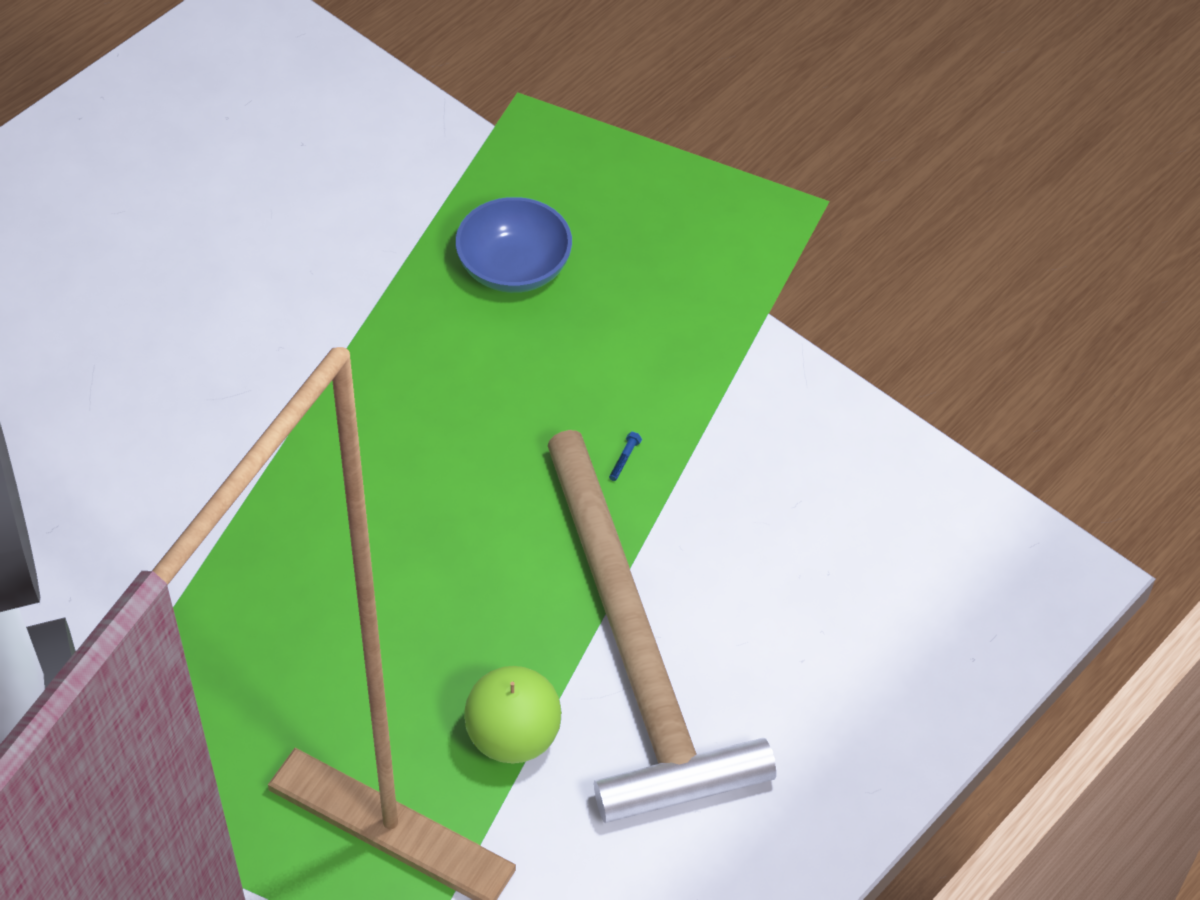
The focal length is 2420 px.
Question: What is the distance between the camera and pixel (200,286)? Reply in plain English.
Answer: That's 1.73 metres.

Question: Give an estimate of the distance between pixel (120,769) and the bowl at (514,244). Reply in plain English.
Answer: They're about 0.77 metres apart.

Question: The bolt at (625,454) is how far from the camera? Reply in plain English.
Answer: Maybe 1.65 metres.

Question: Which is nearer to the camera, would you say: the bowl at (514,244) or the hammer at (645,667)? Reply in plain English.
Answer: That's the hammer.

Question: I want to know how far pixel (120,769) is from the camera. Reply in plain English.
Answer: Close to 1.05 metres.

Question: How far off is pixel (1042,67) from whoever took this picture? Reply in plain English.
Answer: Pixel (1042,67) sits about 3.10 metres away.

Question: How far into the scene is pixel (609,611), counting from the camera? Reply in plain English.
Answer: About 1.56 metres.

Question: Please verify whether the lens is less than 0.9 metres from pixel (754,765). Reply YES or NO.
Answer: NO

